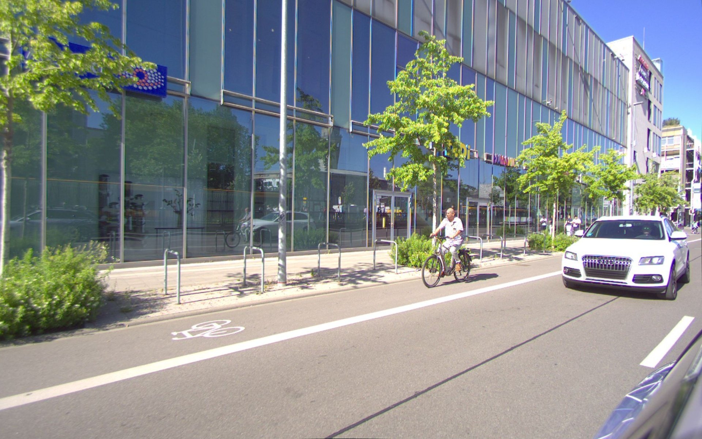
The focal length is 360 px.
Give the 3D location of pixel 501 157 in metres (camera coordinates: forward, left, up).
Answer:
(20.91, -8.91, 3.20)

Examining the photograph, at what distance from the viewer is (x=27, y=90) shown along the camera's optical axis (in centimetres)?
485

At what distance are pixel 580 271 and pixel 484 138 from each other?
14.0m

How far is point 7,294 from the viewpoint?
4.46 meters

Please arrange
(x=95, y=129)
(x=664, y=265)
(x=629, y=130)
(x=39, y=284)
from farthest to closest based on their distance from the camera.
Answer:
(x=629, y=130)
(x=95, y=129)
(x=664, y=265)
(x=39, y=284)

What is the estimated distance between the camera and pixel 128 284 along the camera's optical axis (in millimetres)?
7466

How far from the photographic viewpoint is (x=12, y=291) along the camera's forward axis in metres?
4.61

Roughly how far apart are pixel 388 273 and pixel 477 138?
13.0m

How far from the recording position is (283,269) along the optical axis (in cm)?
981

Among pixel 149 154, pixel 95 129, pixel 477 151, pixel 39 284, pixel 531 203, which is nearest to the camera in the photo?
pixel 39 284

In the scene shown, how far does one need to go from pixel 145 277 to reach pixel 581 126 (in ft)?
110

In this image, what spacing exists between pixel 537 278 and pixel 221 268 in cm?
811

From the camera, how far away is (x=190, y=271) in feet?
29.0

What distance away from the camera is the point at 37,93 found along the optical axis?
4.84 m

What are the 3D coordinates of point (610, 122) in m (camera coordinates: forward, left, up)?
(35.26, -25.70, 8.72)

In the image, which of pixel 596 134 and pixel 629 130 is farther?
pixel 629 130

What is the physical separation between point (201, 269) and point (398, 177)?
6.66 metres

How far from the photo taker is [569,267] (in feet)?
26.0

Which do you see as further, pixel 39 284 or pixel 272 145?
pixel 272 145

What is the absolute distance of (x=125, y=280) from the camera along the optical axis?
25.7 ft

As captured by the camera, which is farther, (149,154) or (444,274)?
(149,154)

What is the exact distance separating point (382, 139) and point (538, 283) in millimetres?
6145

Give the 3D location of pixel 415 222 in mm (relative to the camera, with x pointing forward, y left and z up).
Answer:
(16428, -3128, -302)
